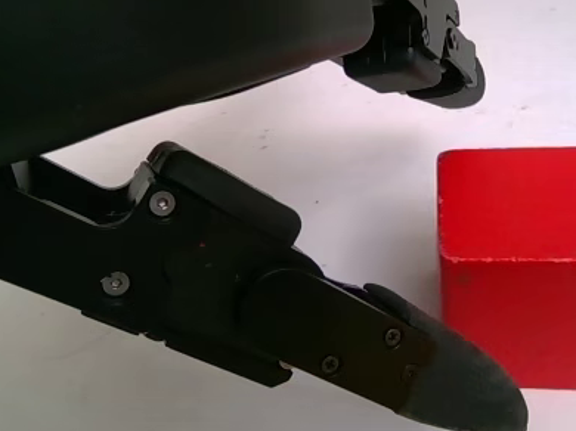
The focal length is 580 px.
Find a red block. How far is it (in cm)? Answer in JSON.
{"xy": [541, 242], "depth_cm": 14.3}
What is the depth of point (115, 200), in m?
0.090
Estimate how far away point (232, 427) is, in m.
0.171
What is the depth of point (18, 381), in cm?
19.2
